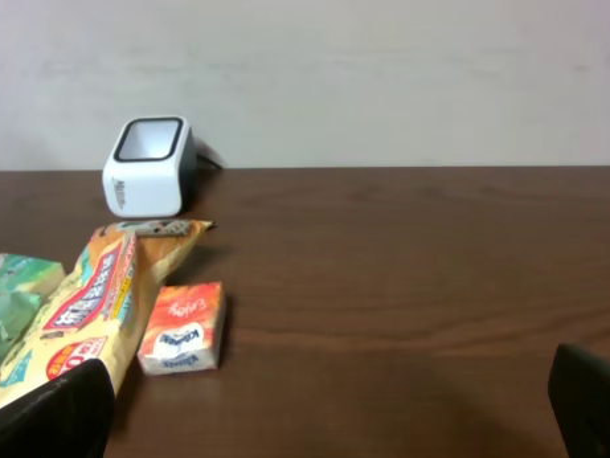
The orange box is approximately 5.3 cm in width.
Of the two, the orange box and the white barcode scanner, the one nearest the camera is the orange box.
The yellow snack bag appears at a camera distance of 29.8 cm.
